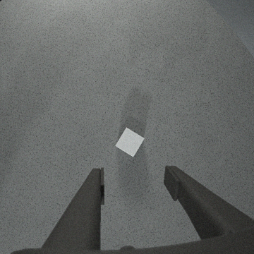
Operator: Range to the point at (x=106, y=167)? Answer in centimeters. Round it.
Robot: Approx. 36 centimetres.
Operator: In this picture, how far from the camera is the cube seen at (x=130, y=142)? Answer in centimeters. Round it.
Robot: Approx. 33 centimetres.
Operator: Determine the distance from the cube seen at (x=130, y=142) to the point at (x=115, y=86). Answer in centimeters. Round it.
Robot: Approx. 12 centimetres.
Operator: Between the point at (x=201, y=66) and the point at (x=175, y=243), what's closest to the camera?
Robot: The point at (x=175, y=243).
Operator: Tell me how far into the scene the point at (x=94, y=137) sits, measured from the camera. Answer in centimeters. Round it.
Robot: Approx. 37 centimetres.
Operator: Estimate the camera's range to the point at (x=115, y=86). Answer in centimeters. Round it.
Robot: Approx. 38 centimetres.
